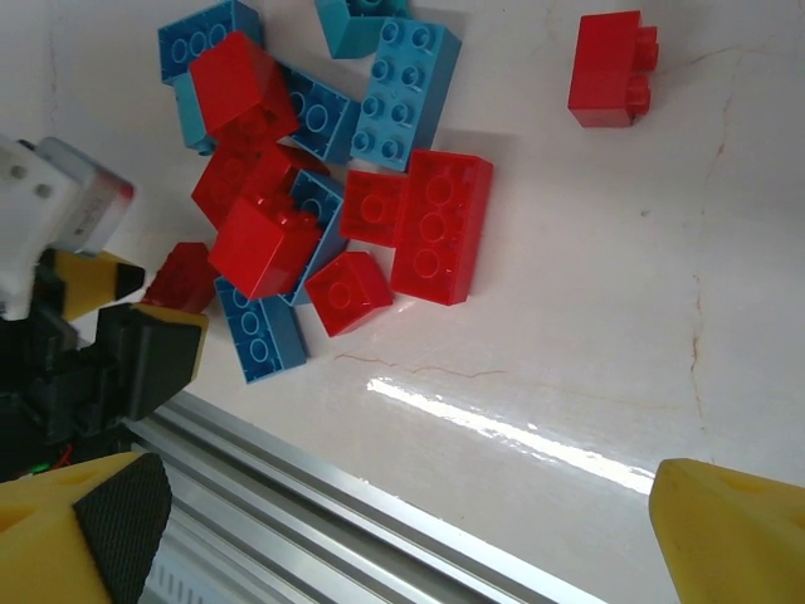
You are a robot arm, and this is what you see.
**Teleop here — fingers closer to the red lego near (616, 50) or the light blue plastic brick near (418, 53)?**
the red lego

